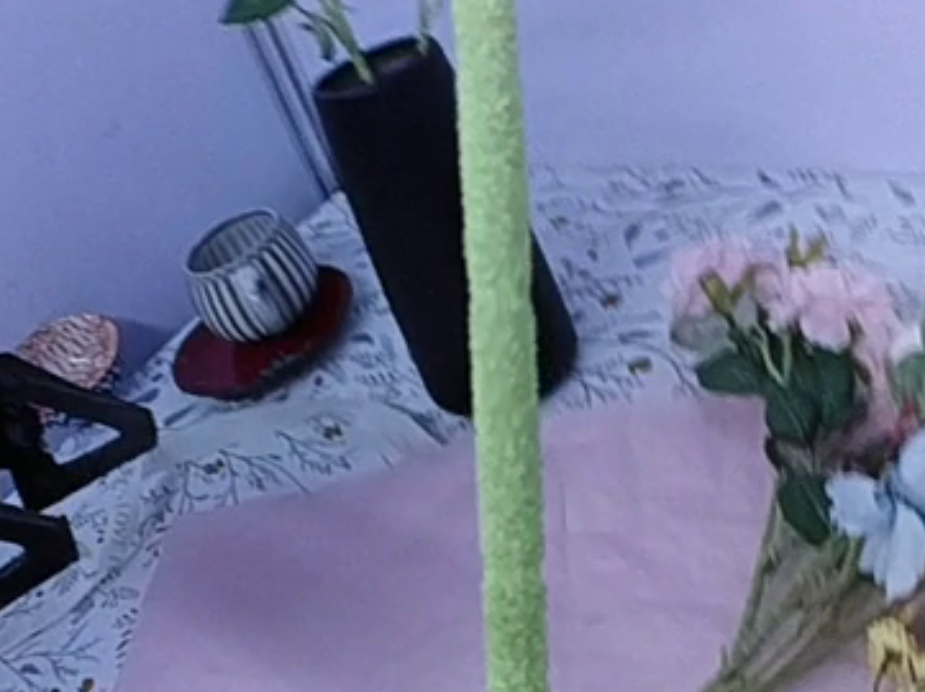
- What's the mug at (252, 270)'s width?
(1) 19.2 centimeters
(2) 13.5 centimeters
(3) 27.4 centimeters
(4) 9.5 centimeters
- 4
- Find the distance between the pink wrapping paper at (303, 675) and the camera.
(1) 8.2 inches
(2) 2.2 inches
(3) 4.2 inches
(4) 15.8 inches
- 4
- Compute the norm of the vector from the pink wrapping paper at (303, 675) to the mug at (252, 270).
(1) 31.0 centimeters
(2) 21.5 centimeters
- 1
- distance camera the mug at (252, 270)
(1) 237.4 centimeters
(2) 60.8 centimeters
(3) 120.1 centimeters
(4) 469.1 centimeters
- 2
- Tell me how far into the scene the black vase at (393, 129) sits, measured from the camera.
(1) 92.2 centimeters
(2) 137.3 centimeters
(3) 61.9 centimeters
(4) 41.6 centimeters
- 4
